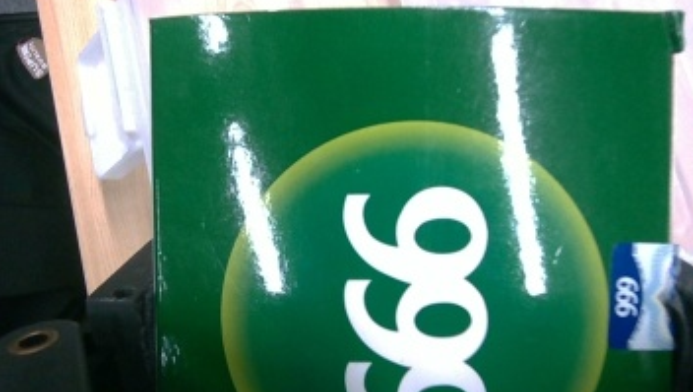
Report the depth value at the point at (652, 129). The point at (652, 129) sits about 6.5 cm away.
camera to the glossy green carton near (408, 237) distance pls Roughly 6.4 cm.
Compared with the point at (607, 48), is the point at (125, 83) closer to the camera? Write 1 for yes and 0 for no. 0
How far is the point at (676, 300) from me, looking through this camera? Close to 6.6 cm.
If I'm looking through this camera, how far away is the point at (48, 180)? It's roughly 29.2 cm from the lens.
